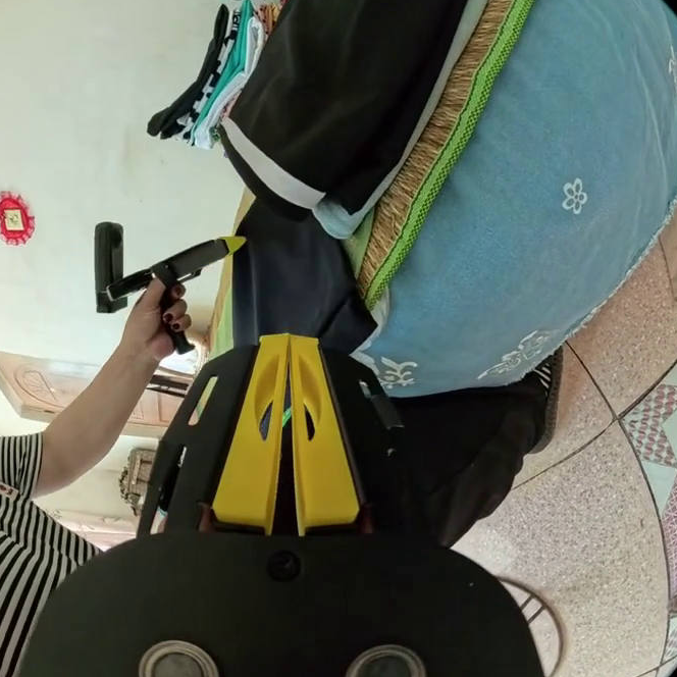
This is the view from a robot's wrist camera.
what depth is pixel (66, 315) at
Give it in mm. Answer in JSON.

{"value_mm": 1074}

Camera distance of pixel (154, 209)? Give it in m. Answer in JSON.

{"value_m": 0.929}

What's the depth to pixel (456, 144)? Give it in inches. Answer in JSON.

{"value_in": 5.5}

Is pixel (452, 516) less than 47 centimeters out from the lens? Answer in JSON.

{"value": true}

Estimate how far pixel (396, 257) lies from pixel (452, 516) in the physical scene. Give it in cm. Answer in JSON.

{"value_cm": 27.1}

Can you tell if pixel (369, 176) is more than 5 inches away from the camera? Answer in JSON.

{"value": true}

